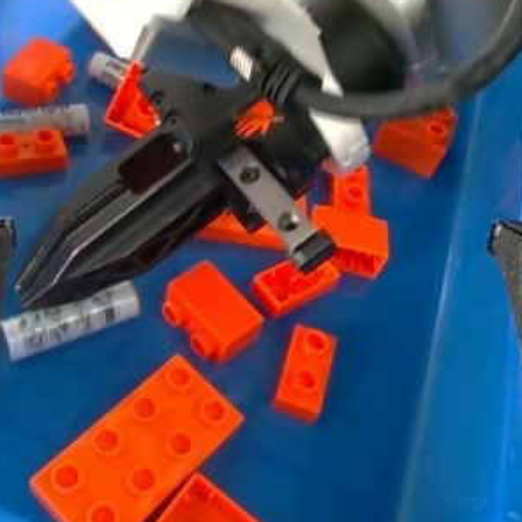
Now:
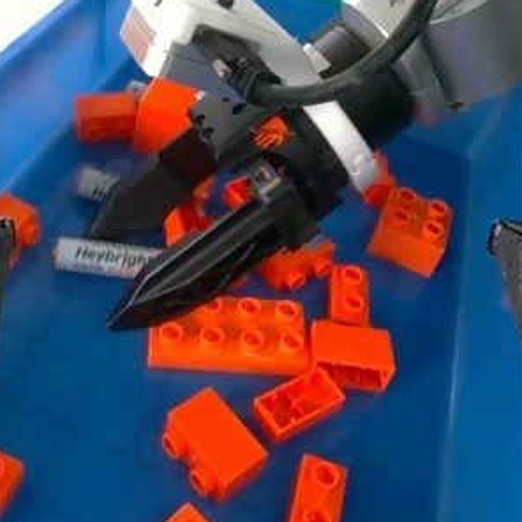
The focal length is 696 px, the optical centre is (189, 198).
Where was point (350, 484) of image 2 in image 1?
[339, 350]
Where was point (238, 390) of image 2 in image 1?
[239, 265]
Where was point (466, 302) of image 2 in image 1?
[463, 200]
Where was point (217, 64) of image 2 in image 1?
moved
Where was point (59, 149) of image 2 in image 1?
[73, 37]
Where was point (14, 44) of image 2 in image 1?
out of view
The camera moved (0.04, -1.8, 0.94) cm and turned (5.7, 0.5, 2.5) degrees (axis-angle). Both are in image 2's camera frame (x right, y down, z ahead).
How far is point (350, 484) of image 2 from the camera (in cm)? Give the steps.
Same point in image 1: (339, 350)
Lens distortion: small
With the camera's turn undone = (339, 350) rotated by (-5.7, -0.5, -2.5) degrees = (345, 417)
Parallax in y = 417 − 484 = -67 px
Pixels from centre = 417 − 198 = 219 px
Depth = (focal length × move down − pixels from centre × move ahead) ÷ parallax = (696 × (-1.8) − 219 × 0.94) ÷ (-67) = (-1252.8 − 205.86) ÷ (-67) = -1458.66 ÷ (-67) = 21.8 cm
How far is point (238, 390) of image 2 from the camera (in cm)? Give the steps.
Same point in image 1: (239, 265)
Lens distortion: small
With the camera's turn undone = (239, 265) rotated by (-5.7, -0.5, -2.5) degrees = (238, 334)
Parallax in y = 334 − 390 = -56 px
Pixels from centre = 334 − 198 = 136 px
Depth = (focal length × move down − pixels from centre × move ahead) ÷ parallax = (696 × (-1.8) − 136 × 0.94) ÷ (-56) = (-1252.8 − 127.84) ÷ (-56) = -1380.64 ÷ (-56) = 24.7 cm
